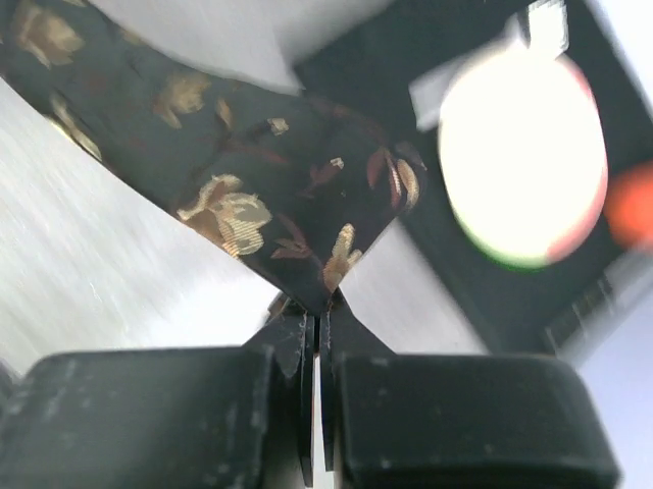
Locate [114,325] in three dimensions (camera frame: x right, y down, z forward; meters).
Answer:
(-0.192, 0.074, 0.358)

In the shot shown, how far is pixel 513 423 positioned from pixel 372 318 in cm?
39.3

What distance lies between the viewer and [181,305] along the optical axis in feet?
1.216

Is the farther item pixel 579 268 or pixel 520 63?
pixel 579 268

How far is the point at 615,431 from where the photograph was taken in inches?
14.99

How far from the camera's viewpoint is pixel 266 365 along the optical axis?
0.137 ft

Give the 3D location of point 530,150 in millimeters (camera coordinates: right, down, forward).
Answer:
(217, -101, 427)

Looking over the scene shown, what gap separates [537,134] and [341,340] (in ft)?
1.405

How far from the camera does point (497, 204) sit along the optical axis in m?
0.423

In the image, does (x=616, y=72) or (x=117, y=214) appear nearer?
(x=117, y=214)

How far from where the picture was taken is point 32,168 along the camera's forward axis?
334 mm

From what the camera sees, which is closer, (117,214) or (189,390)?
(189,390)

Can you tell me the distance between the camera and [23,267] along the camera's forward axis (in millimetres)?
337

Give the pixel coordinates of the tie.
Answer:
(255, 194)

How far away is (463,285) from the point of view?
1.415 ft

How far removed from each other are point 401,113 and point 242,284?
0.756 ft

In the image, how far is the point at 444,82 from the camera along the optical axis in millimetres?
407

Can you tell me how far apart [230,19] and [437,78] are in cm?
20.9
